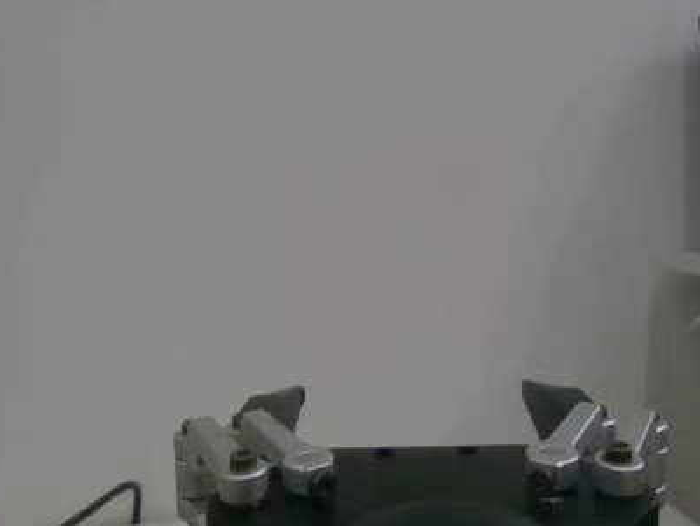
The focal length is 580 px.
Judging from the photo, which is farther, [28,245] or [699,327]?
[699,327]

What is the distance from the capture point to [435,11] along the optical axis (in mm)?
600

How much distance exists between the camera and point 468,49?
60.5 cm

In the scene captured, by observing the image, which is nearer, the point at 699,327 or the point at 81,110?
the point at 81,110

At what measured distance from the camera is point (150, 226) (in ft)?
1.877

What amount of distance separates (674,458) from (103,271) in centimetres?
66.5

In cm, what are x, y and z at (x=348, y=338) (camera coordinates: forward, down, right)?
(60.0, 7.8, -0.1)

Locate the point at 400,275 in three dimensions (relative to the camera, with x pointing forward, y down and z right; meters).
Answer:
(0.604, 0.013, 0.054)

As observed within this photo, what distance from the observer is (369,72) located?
59.3cm

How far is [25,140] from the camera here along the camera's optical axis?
555 mm

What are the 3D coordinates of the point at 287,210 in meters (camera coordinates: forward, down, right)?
(0.588, -0.052, -0.062)

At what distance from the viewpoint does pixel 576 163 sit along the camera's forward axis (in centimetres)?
62.2

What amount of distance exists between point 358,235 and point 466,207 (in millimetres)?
120

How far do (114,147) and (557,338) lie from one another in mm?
497

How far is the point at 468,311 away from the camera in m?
0.613

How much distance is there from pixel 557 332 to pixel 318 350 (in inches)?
10.45

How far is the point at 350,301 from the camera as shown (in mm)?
599

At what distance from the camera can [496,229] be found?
2.015 feet

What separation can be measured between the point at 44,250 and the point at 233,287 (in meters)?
0.174

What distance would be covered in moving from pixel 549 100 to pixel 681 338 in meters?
0.317
